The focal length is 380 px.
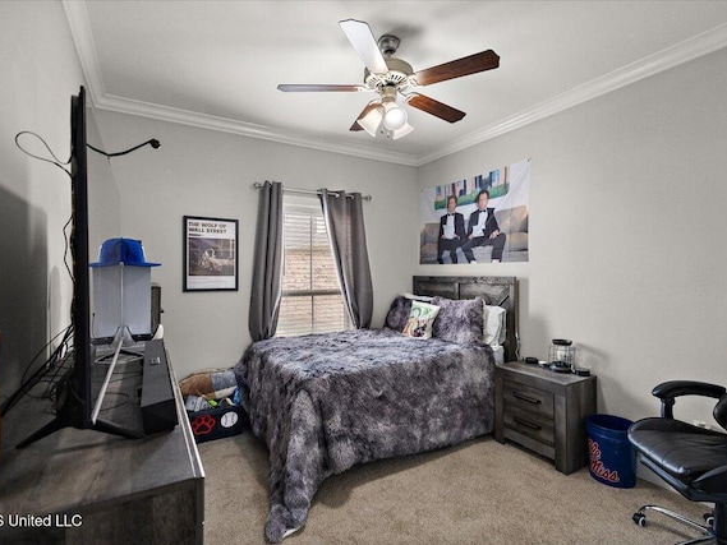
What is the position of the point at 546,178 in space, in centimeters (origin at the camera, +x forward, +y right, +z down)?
(315, 154, -79)

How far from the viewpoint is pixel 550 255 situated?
10.2ft

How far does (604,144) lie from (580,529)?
2494 mm

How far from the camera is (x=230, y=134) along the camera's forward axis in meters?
3.65

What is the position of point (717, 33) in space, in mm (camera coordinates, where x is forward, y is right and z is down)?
(2117, 2033, -1370)

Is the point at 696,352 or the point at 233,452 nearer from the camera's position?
the point at 696,352

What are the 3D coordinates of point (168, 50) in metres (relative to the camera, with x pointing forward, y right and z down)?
(2.44, -1.21, -1.39)

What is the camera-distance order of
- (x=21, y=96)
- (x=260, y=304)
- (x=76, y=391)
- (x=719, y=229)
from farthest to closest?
(x=260, y=304), (x=719, y=229), (x=21, y=96), (x=76, y=391)

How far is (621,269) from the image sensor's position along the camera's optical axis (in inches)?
103

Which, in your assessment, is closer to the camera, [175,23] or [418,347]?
[175,23]

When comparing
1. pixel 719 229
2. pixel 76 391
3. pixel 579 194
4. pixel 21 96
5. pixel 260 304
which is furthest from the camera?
pixel 260 304

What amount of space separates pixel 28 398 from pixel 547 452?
2892 mm

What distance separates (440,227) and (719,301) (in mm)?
2530

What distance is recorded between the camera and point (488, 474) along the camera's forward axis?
2.55 metres

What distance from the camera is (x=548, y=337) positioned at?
314 centimetres

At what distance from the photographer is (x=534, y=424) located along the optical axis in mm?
2771

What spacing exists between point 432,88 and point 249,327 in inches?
103

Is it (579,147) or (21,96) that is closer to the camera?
(21,96)

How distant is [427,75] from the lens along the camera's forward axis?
2.10 m

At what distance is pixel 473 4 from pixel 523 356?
270cm

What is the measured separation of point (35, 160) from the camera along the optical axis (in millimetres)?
1419

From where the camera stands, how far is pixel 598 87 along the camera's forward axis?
272 centimetres

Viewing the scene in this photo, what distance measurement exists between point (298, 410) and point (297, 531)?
24.1 inches
